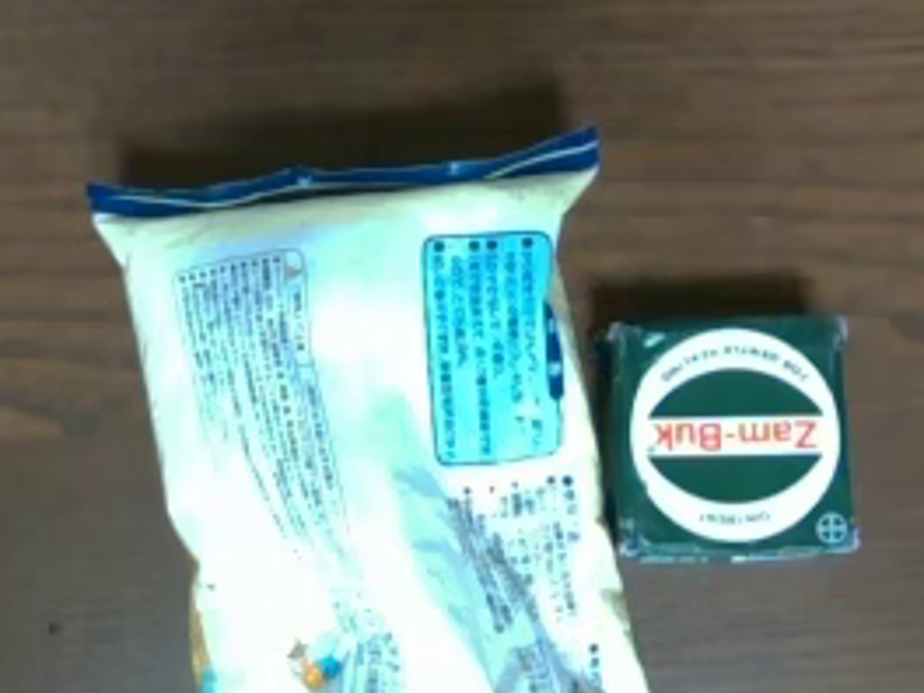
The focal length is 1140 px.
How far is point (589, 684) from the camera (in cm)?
28.6
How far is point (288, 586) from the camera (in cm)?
28.2
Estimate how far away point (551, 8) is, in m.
0.34
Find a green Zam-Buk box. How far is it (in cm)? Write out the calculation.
Position in the image: (729, 428)
Opposite edges: (609, 447), (850, 434)
Size in pixels = sqrt((850 - 609)**2 + (447 - 434)**2) = 241 px
Physical size ~ 6.3 cm
Distance = focal length * physical size / size in pixels = 1140 * 6.3 / 241 = 29.8 cm
